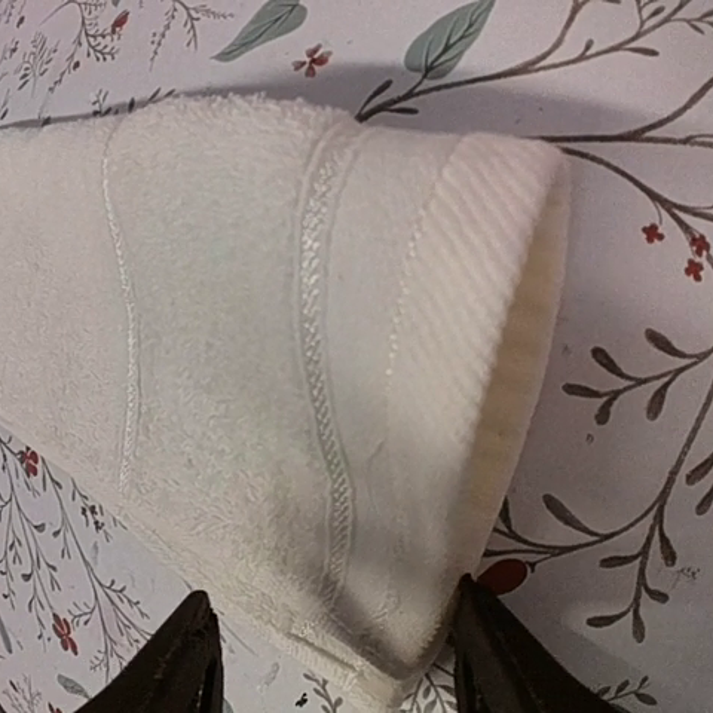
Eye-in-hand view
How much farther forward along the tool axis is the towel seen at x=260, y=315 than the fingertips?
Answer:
~1.3 inches.
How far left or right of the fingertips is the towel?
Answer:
0.6 inches left.
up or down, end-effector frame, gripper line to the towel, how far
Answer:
2.0 inches up.
